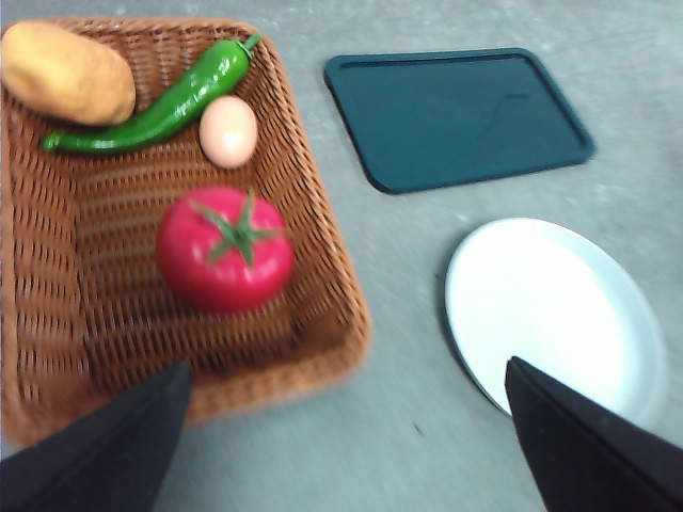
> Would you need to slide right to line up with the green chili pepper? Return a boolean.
False
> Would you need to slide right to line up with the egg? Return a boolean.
False
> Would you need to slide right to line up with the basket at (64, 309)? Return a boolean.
False
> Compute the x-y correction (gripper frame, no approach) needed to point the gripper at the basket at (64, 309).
Left 17.4 cm and down 6.3 cm
